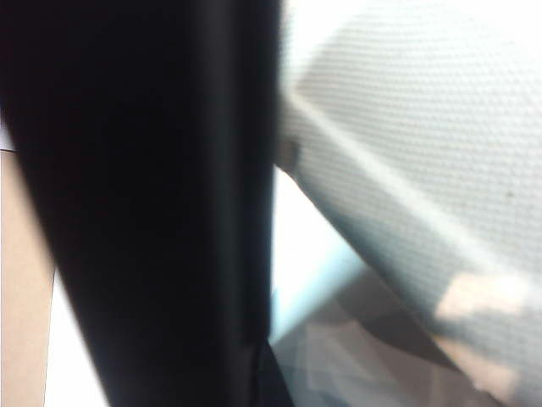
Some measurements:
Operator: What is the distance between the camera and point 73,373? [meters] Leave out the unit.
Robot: 0.280
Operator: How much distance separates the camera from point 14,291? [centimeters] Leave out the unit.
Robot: 35.2
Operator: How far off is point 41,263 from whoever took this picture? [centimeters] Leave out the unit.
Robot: 36.9
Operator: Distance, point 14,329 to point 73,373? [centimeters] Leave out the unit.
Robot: 10.9
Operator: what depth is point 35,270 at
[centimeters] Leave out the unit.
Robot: 36.8
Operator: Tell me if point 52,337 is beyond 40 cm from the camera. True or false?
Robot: false
